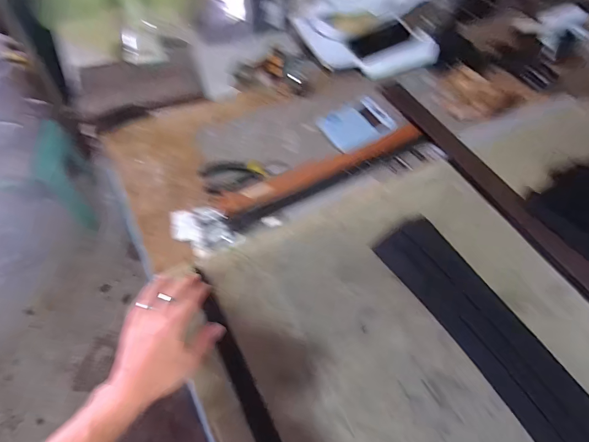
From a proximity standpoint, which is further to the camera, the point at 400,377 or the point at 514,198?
the point at 514,198

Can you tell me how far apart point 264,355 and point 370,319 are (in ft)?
0.506

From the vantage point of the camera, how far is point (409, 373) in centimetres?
46.3

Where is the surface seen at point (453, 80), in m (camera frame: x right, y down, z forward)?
(0.367, -0.323, 0.828)

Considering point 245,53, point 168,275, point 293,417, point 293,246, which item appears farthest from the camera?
point 245,53

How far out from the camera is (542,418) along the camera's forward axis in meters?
0.440

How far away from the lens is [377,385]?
45.4 cm

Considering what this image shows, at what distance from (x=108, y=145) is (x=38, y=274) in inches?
38.10

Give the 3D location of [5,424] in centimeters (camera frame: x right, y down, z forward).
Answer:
(-92.5, 65.1, 112.5)

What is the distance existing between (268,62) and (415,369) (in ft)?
2.266

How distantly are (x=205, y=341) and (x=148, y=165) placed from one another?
34.9 centimetres

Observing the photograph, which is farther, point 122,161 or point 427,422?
point 122,161

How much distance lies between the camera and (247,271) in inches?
20.97

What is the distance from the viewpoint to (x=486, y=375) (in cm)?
47.2

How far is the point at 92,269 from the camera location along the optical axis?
136.9 cm

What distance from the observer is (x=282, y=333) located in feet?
1.580

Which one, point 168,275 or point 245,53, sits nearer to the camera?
point 168,275

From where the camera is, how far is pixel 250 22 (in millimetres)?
1045

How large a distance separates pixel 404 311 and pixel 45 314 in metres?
1.382

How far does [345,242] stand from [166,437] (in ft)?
3.184

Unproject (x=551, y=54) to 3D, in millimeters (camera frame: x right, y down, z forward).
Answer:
(624, -403, 873)

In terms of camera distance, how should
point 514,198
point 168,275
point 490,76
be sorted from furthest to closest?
1. point 490,76
2. point 514,198
3. point 168,275

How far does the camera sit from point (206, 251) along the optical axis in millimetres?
563
